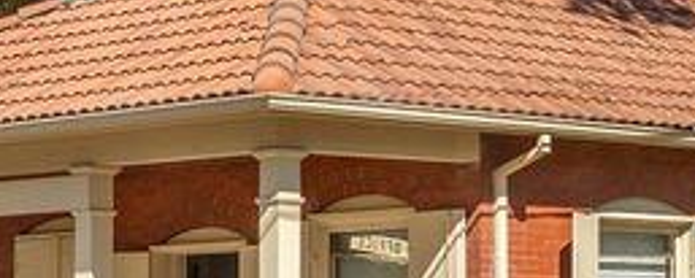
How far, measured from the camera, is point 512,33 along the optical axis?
17470 mm

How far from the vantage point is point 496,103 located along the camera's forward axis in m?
15.4

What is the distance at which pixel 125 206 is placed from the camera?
18096 mm

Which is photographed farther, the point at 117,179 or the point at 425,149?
the point at 117,179

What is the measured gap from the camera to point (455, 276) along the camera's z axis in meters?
15.6

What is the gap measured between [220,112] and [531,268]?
2.73 m

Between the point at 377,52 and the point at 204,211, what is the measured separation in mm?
2436

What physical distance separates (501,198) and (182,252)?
307 cm

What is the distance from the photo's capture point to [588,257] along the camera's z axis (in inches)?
622

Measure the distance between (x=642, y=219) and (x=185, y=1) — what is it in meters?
3.80

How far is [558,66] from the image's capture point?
670 inches

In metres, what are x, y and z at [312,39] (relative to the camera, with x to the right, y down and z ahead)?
(-0.23, -0.65, 15.36)

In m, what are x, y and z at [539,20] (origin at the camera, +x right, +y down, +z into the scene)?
(1.47, -0.91, 18.12)

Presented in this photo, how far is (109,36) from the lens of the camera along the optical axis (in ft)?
57.5

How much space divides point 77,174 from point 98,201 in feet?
0.85

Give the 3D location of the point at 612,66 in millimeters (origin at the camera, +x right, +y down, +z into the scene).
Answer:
(1956, -540, 17429)

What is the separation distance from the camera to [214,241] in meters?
17.3

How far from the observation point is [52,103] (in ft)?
52.8

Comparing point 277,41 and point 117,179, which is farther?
point 117,179

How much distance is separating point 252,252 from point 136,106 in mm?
2341
